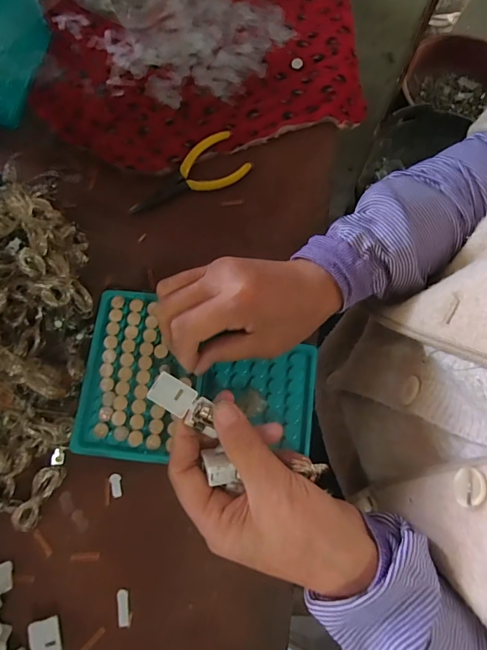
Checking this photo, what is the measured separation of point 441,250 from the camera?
0.305m

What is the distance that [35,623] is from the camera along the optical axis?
29.2 cm

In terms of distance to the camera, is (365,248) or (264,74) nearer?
(365,248)

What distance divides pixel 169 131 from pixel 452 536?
1.329 ft

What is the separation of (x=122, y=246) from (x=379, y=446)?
296mm

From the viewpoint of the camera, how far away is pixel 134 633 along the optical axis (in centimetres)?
29.5

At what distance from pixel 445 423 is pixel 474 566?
0.279 ft

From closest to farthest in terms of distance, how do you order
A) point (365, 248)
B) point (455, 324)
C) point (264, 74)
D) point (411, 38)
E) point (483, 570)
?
point (483, 570) < point (455, 324) < point (365, 248) < point (264, 74) < point (411, 38)

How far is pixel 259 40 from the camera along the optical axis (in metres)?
0.410

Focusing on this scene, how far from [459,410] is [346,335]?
19.3cm

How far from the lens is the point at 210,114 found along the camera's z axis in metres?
0.392

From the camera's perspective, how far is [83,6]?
422mm

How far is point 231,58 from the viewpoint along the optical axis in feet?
1.338

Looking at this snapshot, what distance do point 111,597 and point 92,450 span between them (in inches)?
4.30

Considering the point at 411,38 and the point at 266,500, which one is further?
the point at 411,38

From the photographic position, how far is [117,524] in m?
0.312

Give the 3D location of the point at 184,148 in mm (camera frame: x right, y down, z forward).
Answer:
(-57, -174, 381)

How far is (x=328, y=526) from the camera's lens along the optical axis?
220 mm

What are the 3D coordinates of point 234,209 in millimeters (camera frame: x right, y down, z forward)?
(-8, -112, 374)

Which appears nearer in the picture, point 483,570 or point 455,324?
point 483,570

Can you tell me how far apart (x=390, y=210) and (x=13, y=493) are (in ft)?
1.225

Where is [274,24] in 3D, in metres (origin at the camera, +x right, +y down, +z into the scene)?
(0.035, -0.327, 0.416)

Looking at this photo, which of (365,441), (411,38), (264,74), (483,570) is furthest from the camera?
(411,38)
